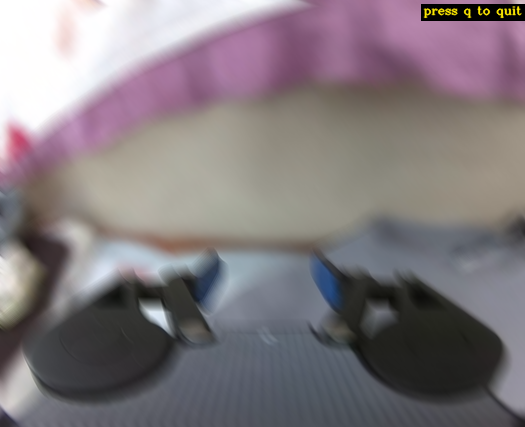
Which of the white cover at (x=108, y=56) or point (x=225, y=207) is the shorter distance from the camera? the white cover at (x=108, y=56)
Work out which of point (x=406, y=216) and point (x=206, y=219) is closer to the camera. point (x=406, y=216)
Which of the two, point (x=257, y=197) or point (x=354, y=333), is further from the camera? point (x=257, y=197)
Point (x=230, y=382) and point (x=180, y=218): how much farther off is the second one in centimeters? 22.4 centimeters
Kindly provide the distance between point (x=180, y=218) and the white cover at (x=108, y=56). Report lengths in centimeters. 19.0 centimeters
